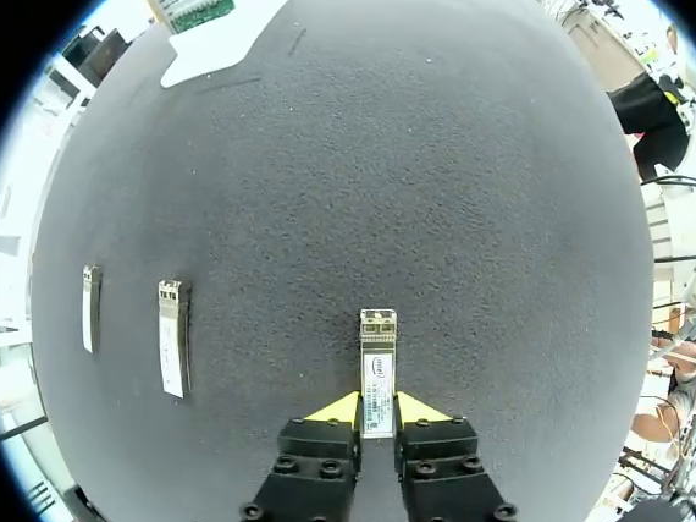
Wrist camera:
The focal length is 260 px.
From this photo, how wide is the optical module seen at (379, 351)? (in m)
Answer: 0.014 metres
